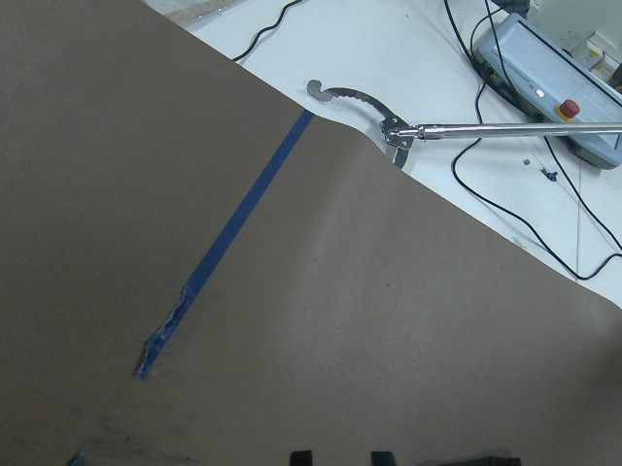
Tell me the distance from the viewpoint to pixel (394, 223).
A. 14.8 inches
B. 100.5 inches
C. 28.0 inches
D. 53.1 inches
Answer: A. 14.8 inches
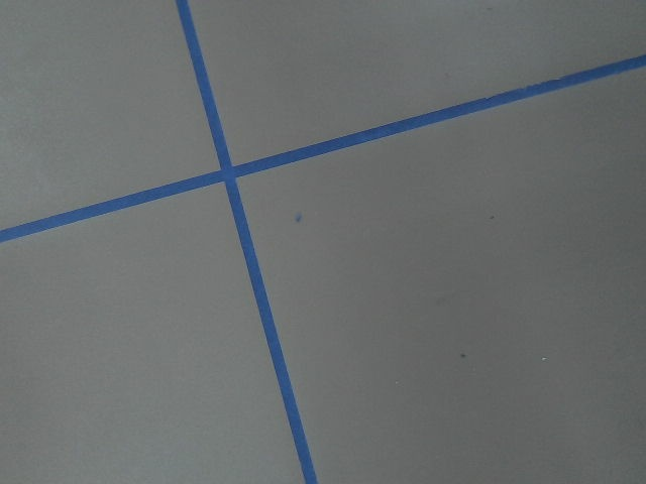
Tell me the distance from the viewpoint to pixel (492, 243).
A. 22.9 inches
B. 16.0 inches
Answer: B. 16.0 inches
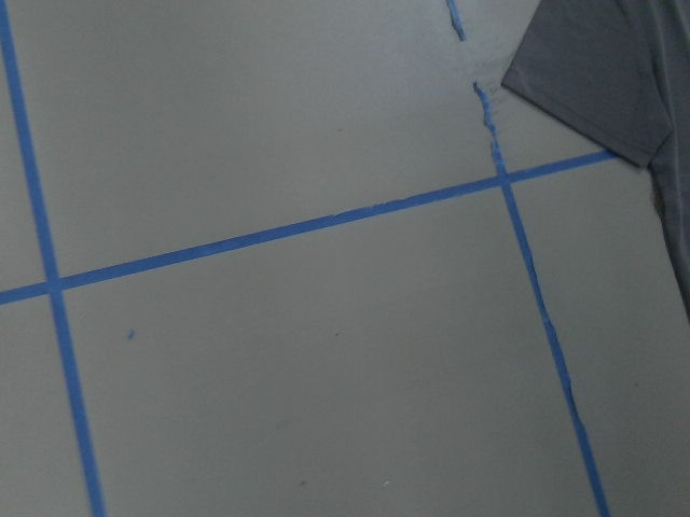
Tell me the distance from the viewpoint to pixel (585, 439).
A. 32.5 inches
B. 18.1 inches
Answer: B. 18.1 inches
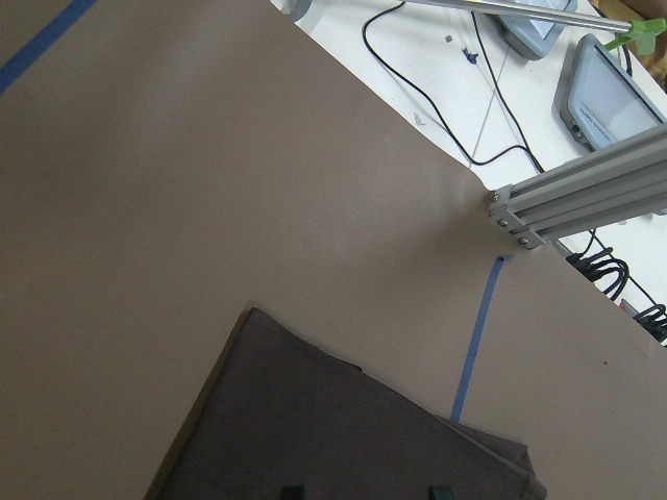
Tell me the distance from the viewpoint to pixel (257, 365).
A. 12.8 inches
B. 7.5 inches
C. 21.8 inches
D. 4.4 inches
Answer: A. 12.8 inches
